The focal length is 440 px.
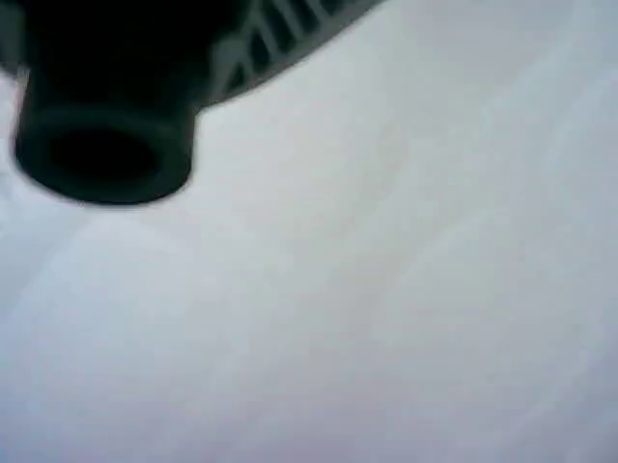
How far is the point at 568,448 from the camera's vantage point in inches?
10.90

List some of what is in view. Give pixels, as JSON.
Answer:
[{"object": "black sleeve", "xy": [101, 159]}]

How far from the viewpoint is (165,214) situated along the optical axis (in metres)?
0.270

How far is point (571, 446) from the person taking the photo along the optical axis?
27.7 centimetres

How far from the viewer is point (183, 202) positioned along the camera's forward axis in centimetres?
27.0
